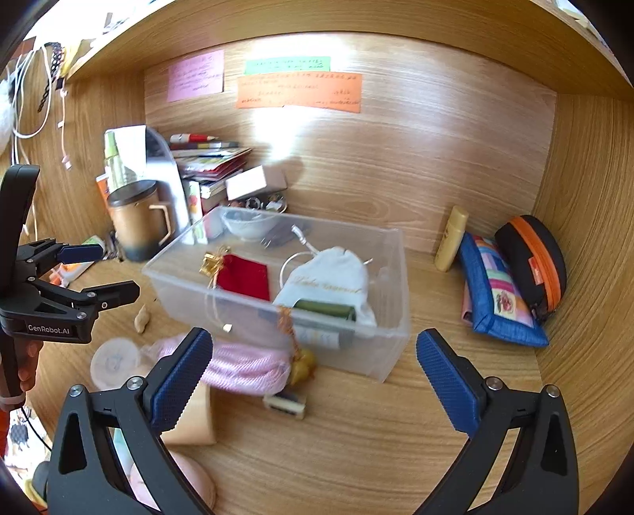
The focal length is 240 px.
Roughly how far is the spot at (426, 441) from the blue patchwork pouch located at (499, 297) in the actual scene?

6.8 inches

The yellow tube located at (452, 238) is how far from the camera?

12.5 inches

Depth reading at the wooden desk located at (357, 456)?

5.9 inches

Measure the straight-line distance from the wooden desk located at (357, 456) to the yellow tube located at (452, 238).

12.0 inches

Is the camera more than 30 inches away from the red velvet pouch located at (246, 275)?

Nope

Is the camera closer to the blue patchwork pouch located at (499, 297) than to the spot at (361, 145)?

Yep

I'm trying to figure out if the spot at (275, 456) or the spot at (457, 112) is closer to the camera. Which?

The spot at (275, 456)

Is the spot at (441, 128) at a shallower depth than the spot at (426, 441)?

Nope

